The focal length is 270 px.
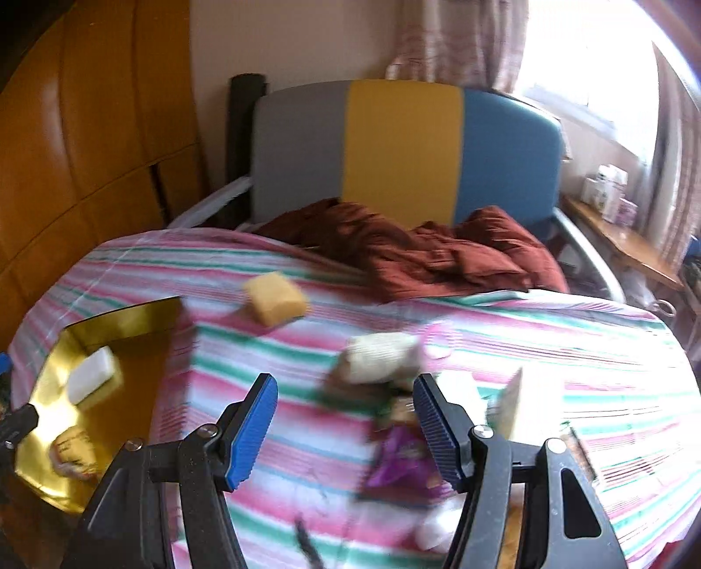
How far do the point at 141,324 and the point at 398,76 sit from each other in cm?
113.0

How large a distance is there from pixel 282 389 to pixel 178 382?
11.3 cm

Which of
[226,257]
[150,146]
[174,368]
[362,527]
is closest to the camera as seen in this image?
[362,527]

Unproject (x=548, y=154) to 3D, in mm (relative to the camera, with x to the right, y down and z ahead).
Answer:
(680, -505, 594)

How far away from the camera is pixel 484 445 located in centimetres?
6.6

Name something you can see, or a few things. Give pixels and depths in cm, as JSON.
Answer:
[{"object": "striped cloth", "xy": [570, 350], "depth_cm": 27.7}]

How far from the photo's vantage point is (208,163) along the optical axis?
120.7 cm

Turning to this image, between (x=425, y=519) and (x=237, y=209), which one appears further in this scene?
(x=237, y=209)

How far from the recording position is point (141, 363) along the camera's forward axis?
0.910 feet

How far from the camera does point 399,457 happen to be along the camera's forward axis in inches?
7.18

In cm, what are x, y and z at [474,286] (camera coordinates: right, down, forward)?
(18.1, -2.6, 34.4)

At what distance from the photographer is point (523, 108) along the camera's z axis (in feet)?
1.831

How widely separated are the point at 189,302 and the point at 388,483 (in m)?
0.356

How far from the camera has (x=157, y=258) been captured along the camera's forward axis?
0.476 metres

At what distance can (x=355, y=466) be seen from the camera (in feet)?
0.653

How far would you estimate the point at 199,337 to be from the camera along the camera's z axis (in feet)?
1.015

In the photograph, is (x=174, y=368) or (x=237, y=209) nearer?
(x=174, y=368)

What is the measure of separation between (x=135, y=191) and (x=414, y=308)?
1209 millimetres
